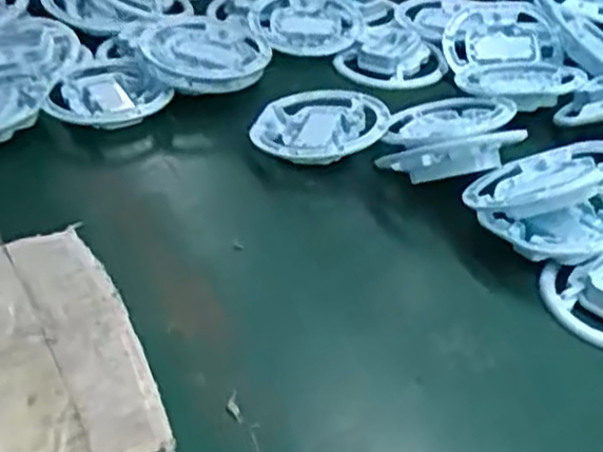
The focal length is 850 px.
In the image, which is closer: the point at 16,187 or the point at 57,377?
the point at 57,377

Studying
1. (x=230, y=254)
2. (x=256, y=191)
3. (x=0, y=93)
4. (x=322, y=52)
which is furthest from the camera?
(x=322, y=52)

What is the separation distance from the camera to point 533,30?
0.806 metres

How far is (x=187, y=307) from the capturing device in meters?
0.508

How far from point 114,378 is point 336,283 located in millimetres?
153

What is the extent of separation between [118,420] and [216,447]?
0.051 m

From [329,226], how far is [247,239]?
5.8 centimetres

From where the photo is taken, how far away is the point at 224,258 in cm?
56.0

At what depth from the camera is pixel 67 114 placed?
703 millimetres

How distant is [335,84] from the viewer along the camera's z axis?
0.745m

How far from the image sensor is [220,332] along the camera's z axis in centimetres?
49.3

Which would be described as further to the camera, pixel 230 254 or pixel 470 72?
pixel 470 72

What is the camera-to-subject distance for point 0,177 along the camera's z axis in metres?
0.662

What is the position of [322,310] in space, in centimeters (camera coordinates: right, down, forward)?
(1.3, 5.2, 51.8)

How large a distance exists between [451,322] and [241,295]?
13.0 cm

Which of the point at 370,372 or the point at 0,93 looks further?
the point at 0,93

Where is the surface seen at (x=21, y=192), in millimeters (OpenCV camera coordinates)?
(-202, -24, 630)

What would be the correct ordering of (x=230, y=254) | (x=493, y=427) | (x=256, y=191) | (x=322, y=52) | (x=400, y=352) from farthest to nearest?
(x=322, y=52) → (x=256, y=191) → (x=230, y=254) → (x=400, y=352) → (x=493, y=427)

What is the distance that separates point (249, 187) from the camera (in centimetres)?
62.1

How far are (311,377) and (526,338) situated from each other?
0.413ft

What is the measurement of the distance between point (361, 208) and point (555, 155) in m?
0.142

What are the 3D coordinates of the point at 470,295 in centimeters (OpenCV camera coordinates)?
(10.5, 4.3, 52.1)

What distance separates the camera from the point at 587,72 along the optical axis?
71.0cm
